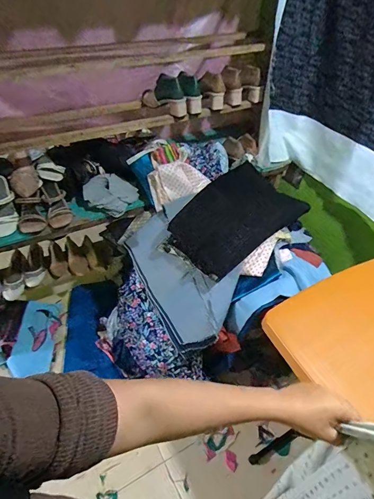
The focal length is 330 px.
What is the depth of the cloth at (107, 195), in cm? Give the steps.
Opposite edges: (84, 185), (127, 209)
Actual span ≈ 18.6 cm
Apparent span = sqrt((127 - 84)^2 + (209 - 185)^2) = 49 px
Distance = focal length * actual span / apparent span = 330 * 18.6 / 49 = 125.3 cm
